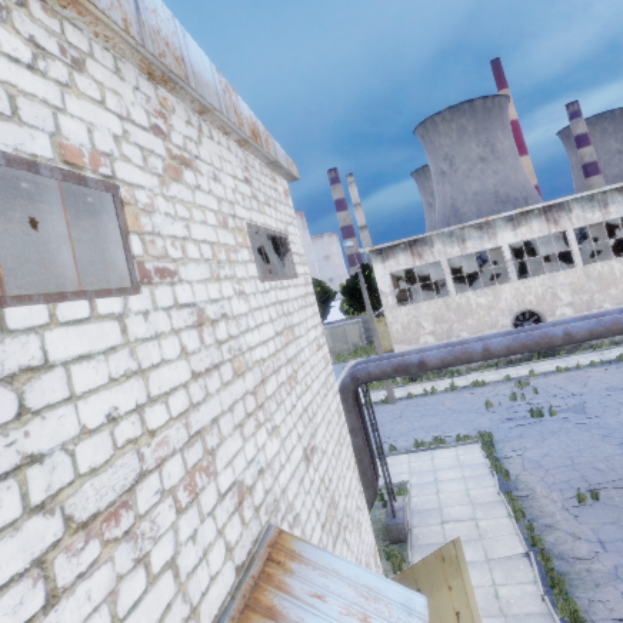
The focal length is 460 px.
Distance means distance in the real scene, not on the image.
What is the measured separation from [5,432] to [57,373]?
0.52 meters

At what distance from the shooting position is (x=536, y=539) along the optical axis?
13299 millimetres

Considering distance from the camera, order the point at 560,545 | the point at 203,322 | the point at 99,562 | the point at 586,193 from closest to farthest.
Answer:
the point at 99,562, the point at 203,322, the point at 560,545, the point at 586,193

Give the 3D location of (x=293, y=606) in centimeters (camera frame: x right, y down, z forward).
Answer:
(-19, 284, 482)

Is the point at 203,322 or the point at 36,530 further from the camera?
the point at 203,322

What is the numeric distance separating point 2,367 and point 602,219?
3522cm

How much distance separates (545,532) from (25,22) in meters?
16.0

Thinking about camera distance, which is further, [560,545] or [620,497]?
[620,497]

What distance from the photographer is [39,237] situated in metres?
9.39

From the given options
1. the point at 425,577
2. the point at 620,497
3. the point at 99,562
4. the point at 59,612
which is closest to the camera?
the point at 59,612

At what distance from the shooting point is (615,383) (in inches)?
951

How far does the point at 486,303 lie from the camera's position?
32260mm

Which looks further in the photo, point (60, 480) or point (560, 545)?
point (560, 545)

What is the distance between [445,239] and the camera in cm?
3233

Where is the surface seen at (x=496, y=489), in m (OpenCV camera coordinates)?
(6.26, 5.94, 16.73)

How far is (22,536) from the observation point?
2.58 metres

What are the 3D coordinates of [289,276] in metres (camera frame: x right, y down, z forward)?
(-0.50, -0.80, 9.73)

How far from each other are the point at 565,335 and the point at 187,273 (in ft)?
39.3

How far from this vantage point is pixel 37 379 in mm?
2840

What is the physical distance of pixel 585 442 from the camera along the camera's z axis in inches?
734

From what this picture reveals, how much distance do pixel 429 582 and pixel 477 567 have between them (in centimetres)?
766

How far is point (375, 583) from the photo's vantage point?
554 cm

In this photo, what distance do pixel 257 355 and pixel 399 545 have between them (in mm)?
10788
